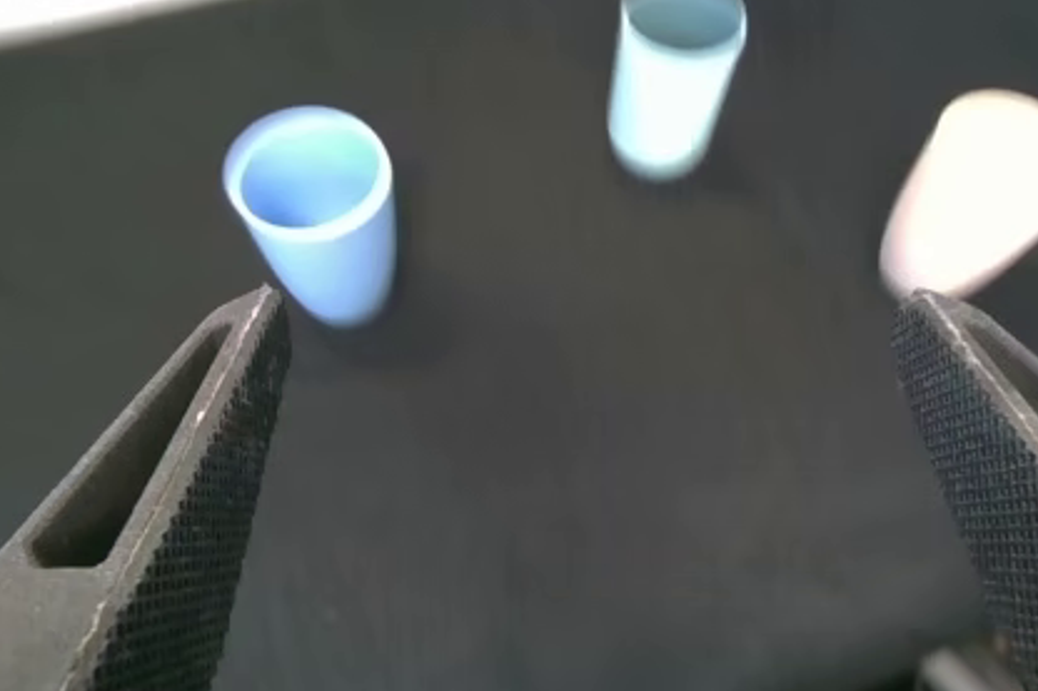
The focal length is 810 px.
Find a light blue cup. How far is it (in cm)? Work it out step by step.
Pixel: (308, 170)
Opposite edges: (272, 115), (384, 301)
Size in pixels = sqrt((384 - 272)^2 + (301 - 115)^2) = 217 px
Physical size: about 11.5 cm
Depth = focal length * physical size / size in pixels = 810 * 11.5 / 217 = 42.9 cm
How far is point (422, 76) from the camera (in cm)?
55.6
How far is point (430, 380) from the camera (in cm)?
45.6
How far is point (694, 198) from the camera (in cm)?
51.8
